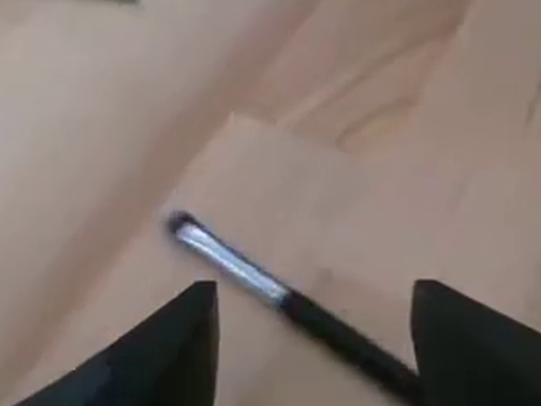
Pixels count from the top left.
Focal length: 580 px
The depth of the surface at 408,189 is 0.151 metres.
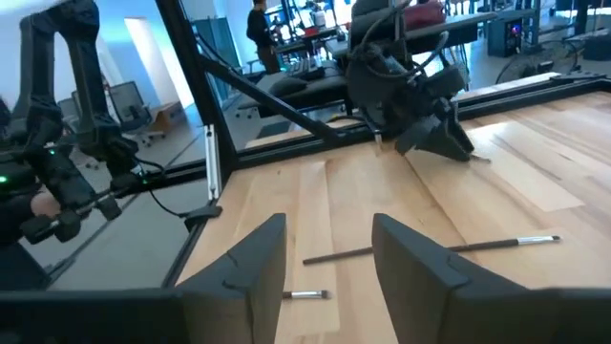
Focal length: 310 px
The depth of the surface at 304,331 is 0.272 metres.
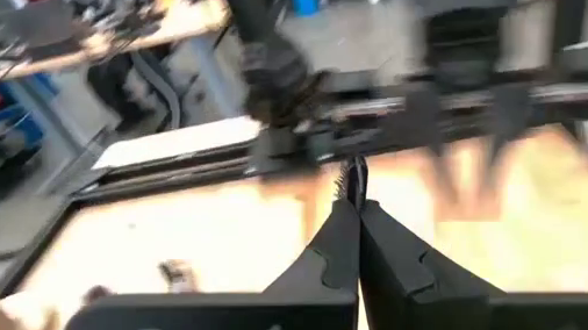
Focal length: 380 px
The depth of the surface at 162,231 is 0.524 metres.
